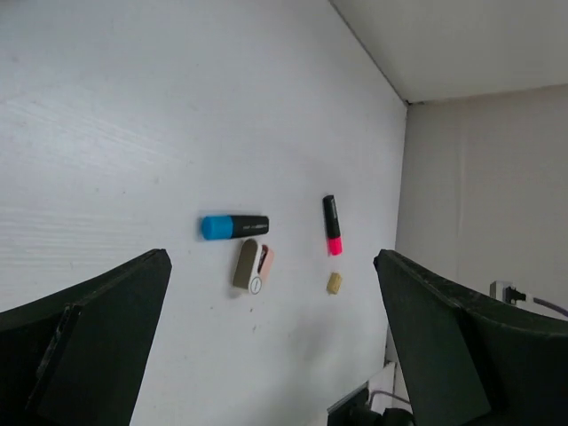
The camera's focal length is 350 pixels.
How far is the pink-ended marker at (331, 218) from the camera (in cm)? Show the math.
True size: about 10.7 cm
Edge pixels: (328, 195), (336, 255)
Size in pixels = sqrt((336 - 328)^2 + (255 - 195)^2) = 61 px
Depth = focal length * true size / size in pixels = 350 * 10.7 / 61 = 61.4 cm
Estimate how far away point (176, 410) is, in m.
0.354
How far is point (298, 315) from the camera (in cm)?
53.8
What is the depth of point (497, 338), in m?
0.066
